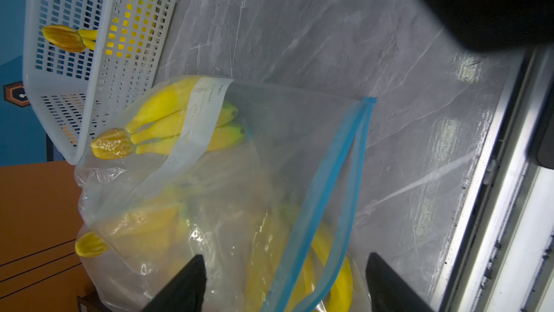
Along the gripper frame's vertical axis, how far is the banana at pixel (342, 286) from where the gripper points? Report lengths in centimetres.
The gripper should go 13.4 cm down.
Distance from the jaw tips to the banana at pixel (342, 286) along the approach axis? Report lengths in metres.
About 0.071 m along the axis.
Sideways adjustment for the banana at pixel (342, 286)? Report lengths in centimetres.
Looks like 5.8 cm to the right.
